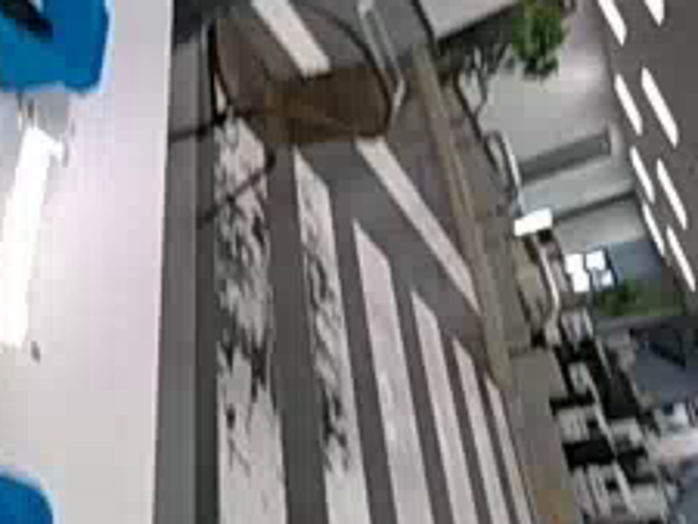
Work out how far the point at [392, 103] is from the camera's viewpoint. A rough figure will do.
84in
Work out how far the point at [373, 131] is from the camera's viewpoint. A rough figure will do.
80in
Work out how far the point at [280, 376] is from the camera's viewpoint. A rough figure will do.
100in
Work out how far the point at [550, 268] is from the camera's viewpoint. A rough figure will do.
304in
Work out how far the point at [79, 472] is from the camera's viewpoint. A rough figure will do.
18in
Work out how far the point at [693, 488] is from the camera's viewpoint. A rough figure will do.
271in
